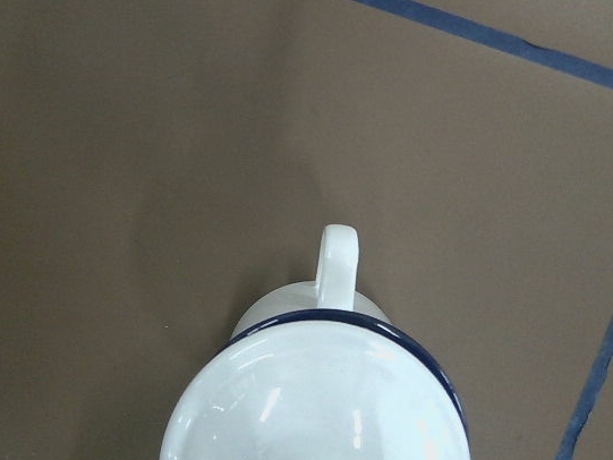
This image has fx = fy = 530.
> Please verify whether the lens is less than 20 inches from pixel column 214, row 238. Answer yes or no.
yes
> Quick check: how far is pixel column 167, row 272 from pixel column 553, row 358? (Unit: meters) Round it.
0.22 meters
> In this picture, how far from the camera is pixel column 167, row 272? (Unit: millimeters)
288 millimeters
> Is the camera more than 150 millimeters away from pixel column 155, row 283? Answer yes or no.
yes
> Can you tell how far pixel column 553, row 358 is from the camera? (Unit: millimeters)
296 millimeters
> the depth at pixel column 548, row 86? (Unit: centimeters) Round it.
28 centimeters
